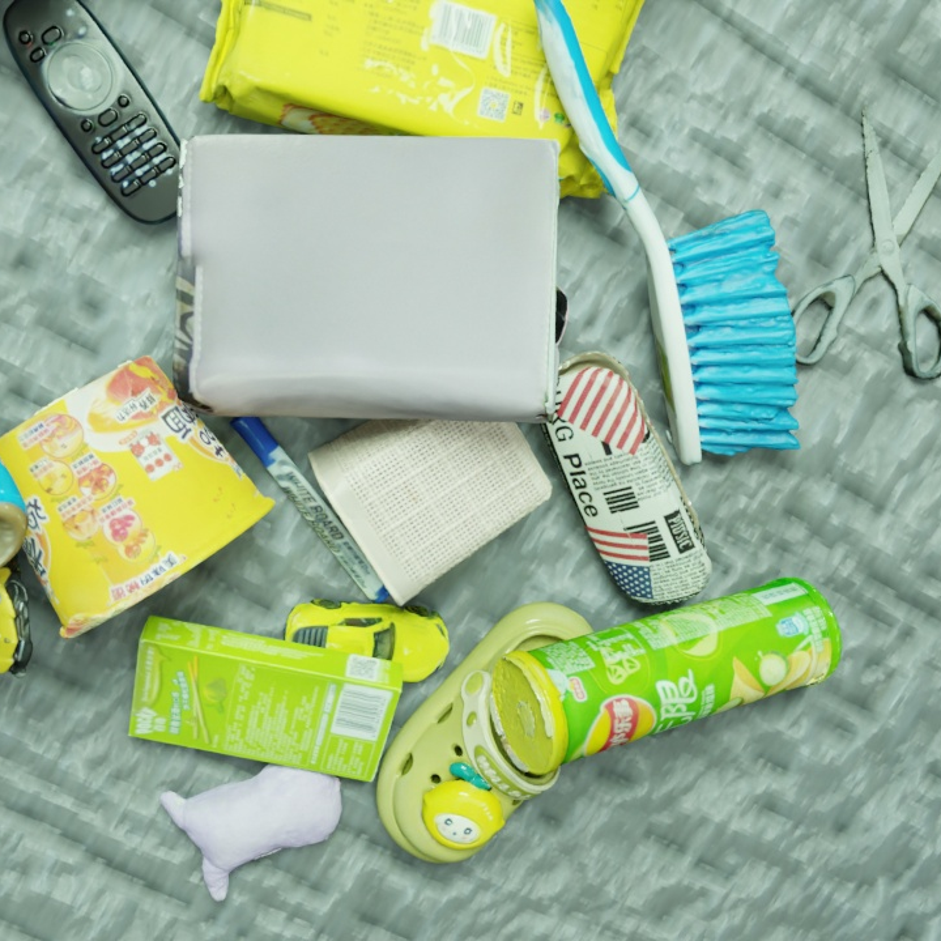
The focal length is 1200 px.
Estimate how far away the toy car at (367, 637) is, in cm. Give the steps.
Edge pixels: (296, 604), (445, 658)
True size parallel to the image plane ≈ 9.9 cm
Size in the image = √((445 - 296)² + (658 - 604)²) = 158 px
Distance from the camera = focal length × true size / size in the image = 1200 × 9.9 / 158 = 75.2 cm
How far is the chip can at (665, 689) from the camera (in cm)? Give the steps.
Edge pixels: (495, 725), (838, 627)
True size parallel to the image plane ≈ 21.6 cm
Size in the image = √((838 - 495)² + (725 - 627)²) = 357 px
Distance from the camera = focal length × true size / size in the image = 1200 × 21.6 / 357 = 72.6 cm
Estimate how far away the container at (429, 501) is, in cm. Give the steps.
Edge pixels: (349, 535), (515, 424)
True size parallel to the image plane ≈ 11.7 cm
Size in the image = √((515 - 349)² + (535 - 424)²) = 200 px
Distance from the camera = focal length × true size / size in the image = 1200 × 11.7 / 200 = 70.2 cm
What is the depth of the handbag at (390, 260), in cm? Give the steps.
Edge pixels: (178, 277), (556, 277)
True size parallel to the image plane ≈ 20.0 cm
Size in the image = 556 - 178 = 378 px
Distance from the camera = focal length × true size / size in the image = 1200 × 20.0 / 378 = 63.5 cm
